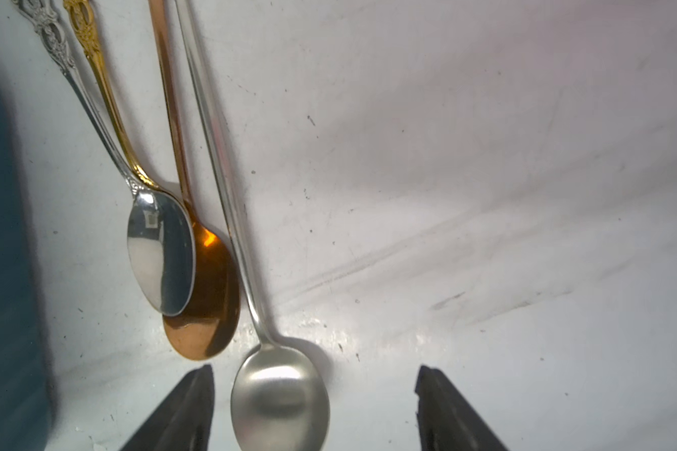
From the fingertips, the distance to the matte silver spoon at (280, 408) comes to 8.4 cm.
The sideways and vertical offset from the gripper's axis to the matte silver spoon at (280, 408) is 1.7 cm left and 7.1 cm down.
